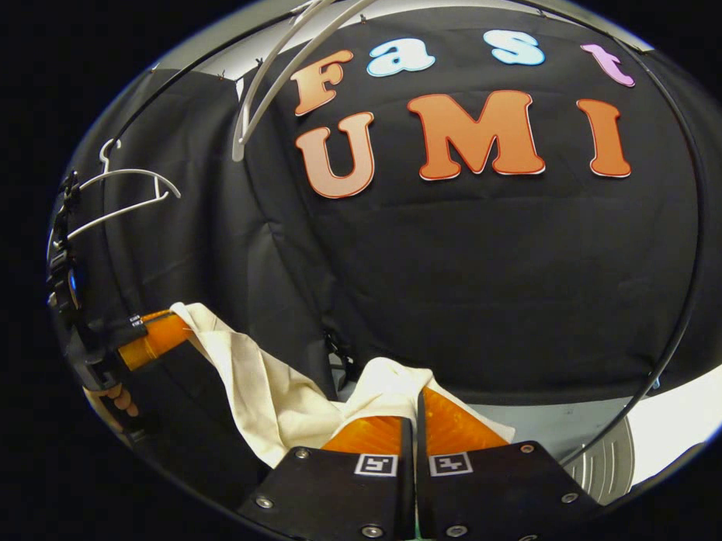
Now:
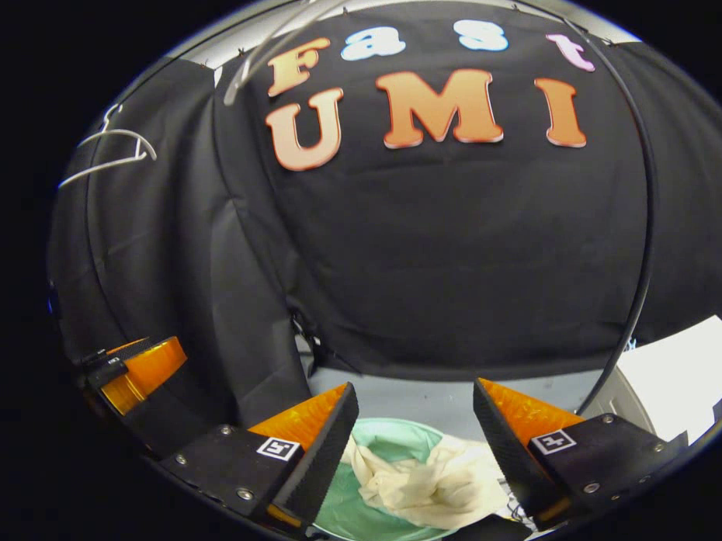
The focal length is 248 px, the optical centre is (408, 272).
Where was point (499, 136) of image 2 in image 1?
[541, 168]
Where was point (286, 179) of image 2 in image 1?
[321, 206]
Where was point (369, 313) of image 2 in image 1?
[403, 339]
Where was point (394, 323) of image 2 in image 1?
[427, 349]
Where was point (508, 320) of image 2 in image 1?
[538, 352]
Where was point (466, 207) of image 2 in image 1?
[505, 244]
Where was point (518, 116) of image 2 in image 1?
[559, 143]
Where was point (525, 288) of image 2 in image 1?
[558, 323]
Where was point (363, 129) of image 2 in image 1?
[397, 158]
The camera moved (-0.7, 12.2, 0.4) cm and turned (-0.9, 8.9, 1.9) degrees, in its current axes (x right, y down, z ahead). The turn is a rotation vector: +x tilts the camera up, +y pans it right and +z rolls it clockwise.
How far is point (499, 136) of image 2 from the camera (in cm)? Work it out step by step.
Match in image 1: (541, 168)
Lens distortion: too large to triangulate
Estimated depth ≈ 64.4 cm
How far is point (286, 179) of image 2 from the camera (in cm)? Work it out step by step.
Match in image 1: (321, 206)
Lens distortion: too large to triangulate
Estimated depth ≈ 83.5 cm
